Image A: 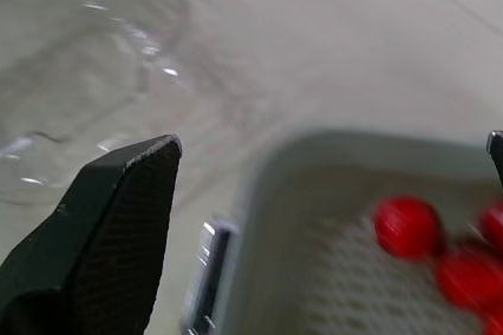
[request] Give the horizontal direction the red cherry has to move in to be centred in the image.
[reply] left
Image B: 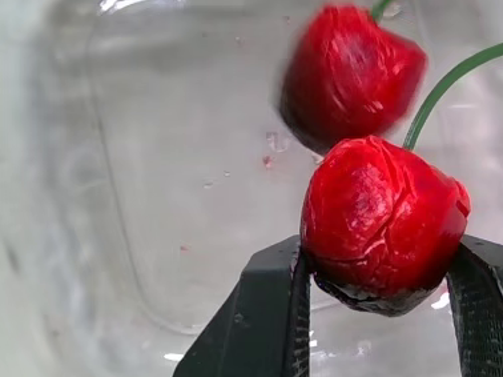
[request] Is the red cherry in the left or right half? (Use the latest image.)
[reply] right
